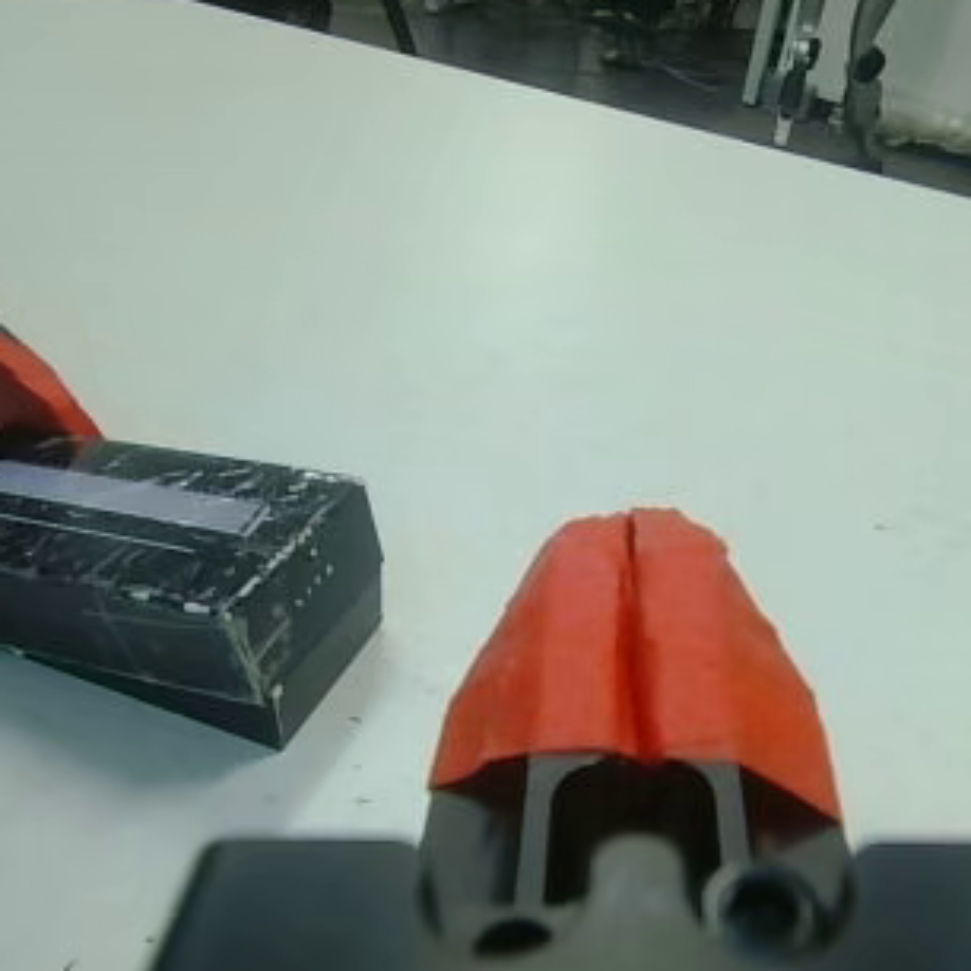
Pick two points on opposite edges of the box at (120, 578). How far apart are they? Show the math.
True size ≈ 5.7 cm
Opposite edges: (84, 678), (166, 451)
Size in pixels = √((166 − 84)² + (678 − 451)²) = 241 px
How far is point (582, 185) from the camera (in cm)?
51.8
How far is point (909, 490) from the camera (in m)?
0.34
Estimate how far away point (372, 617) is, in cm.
24.0
